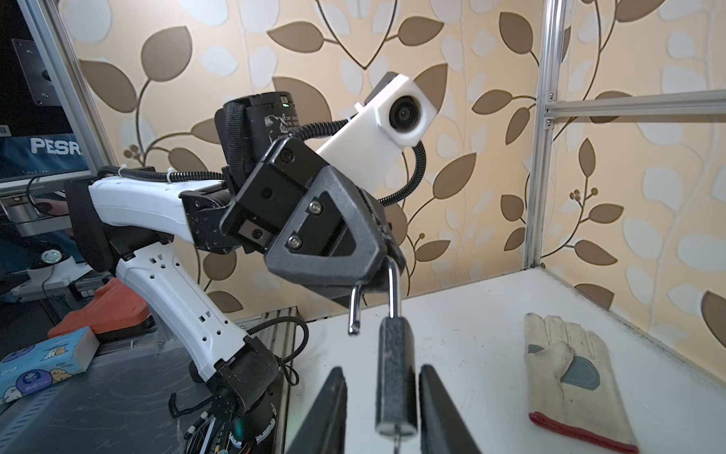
Is point (150, 110) at less than 80cm from the camera? Yes or no?
Yes

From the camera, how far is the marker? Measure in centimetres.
This photo doesn't show any marker.

How far is it from point (247, 429) over to the padlock at pixel (396, 368)? Measure in centimetres.
Close to 46.5cm.

Point (177, 441) further away than point (595, 306)? Yes or no?
No

